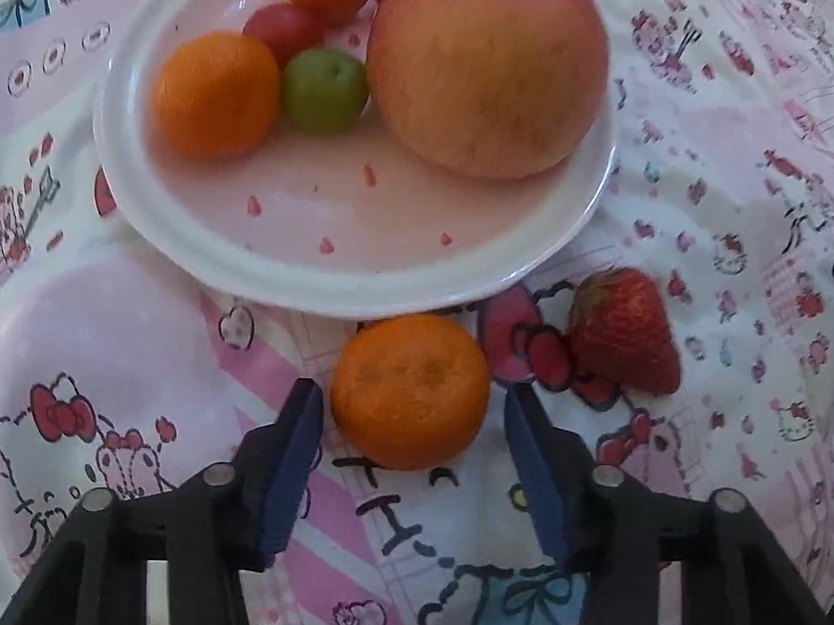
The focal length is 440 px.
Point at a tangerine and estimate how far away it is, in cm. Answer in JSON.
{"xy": [411, 381], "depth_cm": 10.2}
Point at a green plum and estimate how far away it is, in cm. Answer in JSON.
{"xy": [324, 87], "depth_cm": 13.0}
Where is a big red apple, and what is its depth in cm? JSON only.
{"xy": [489, 49], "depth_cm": 9.7}
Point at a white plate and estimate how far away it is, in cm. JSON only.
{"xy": [344, 228], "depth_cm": 14.2}
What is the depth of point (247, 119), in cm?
12.3
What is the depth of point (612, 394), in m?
0.13
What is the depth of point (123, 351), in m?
0.11
